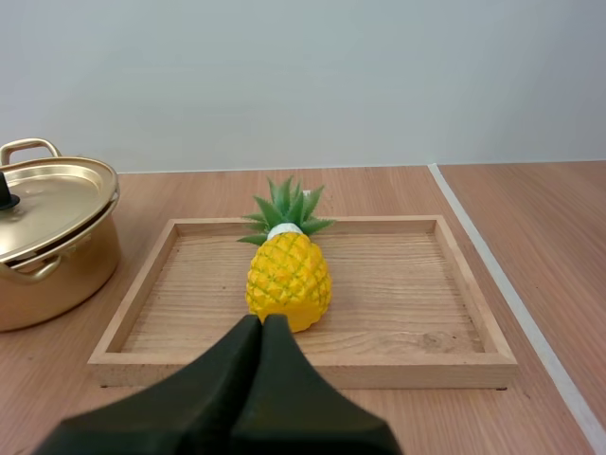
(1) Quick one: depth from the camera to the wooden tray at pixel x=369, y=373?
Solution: 224 mm
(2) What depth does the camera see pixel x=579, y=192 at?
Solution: 412 mm
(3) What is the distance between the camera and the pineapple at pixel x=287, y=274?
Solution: 226 mm
